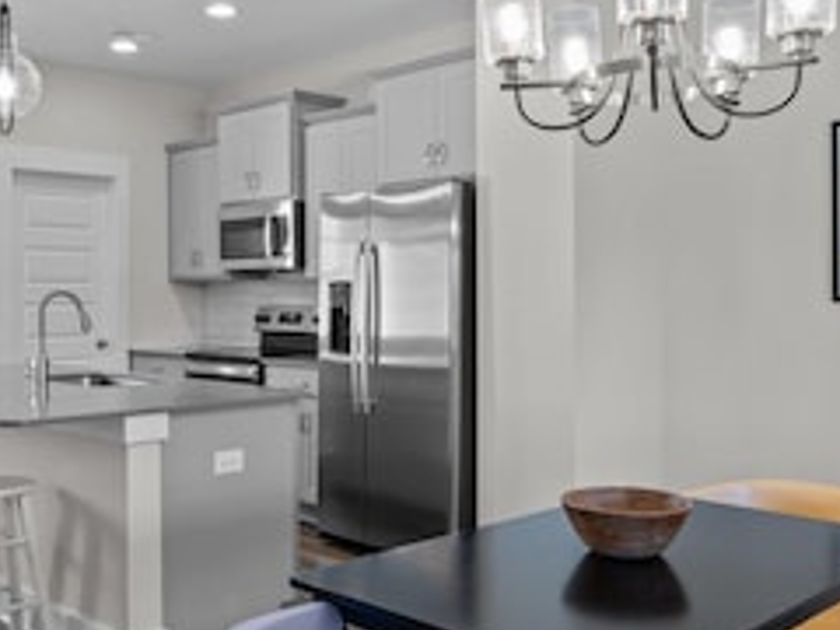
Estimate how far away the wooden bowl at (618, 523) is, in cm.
199.6
